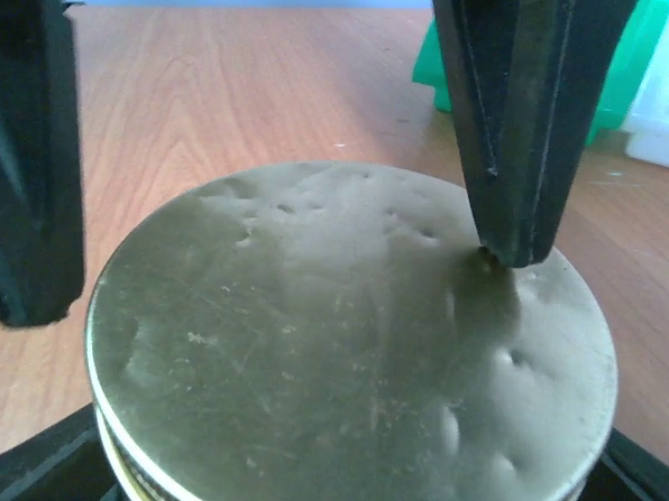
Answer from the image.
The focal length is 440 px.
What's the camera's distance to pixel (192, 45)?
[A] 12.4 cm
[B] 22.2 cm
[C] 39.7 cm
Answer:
C
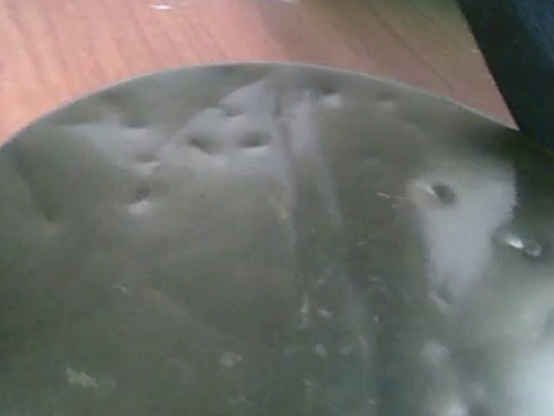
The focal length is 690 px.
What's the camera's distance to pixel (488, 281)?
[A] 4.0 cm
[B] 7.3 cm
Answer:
B
